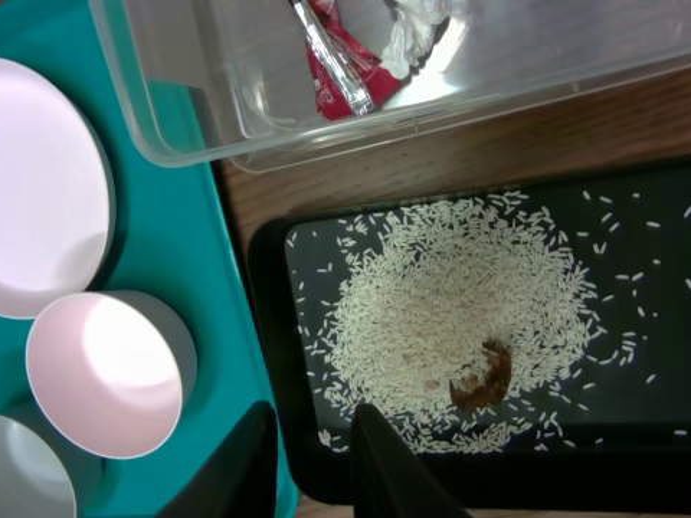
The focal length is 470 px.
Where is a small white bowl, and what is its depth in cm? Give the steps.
Location: (111, 353)
Edges: (28, 374), (195, 374)
Span in pixels = 195 - 28 = 167 px
True span ~ 12.0 cm
Depth = focal length * true span / span in pixels = 470 * 12.0 / 167 = 33.8 cm
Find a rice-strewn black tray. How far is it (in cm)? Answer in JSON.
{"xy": [652, 469], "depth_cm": 27.4}
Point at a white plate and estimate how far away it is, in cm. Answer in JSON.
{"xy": [3, 174], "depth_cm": 34.8}
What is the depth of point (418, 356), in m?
0.296
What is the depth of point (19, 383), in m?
0.395
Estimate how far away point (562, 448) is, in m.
0.291
